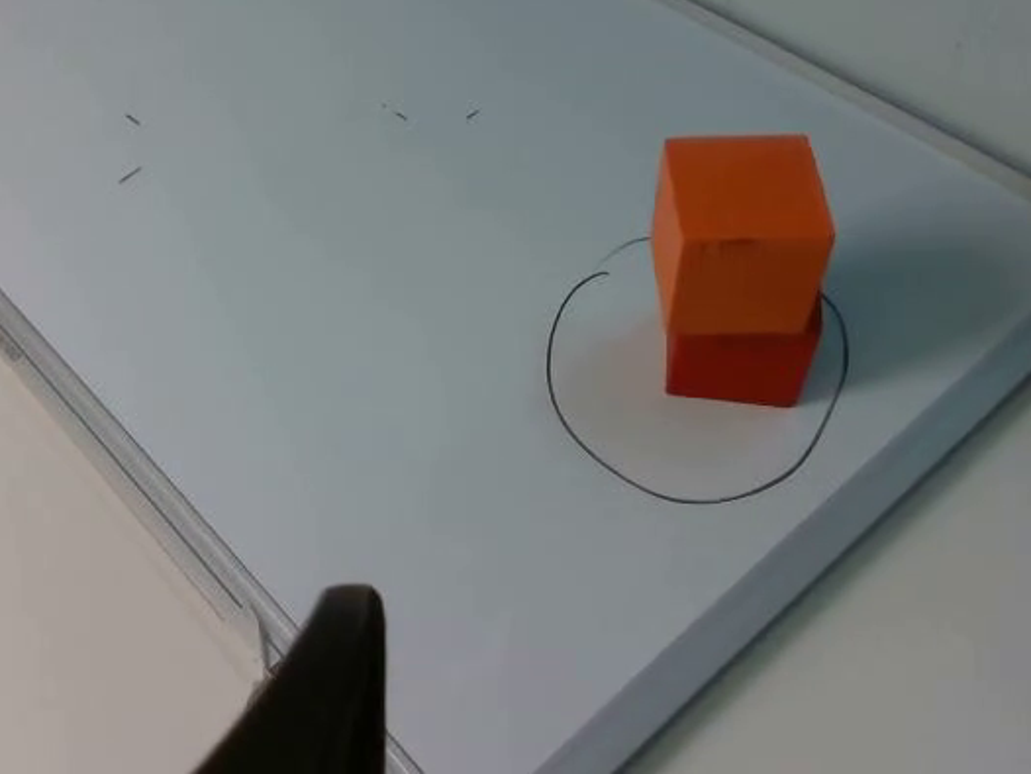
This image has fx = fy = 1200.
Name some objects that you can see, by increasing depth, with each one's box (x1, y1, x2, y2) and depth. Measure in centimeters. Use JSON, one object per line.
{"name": "orange cube", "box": [653, 135, 835, 335], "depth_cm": 39.4}
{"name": "orange cube", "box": [666, 302, 821, 408], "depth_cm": 45.3}

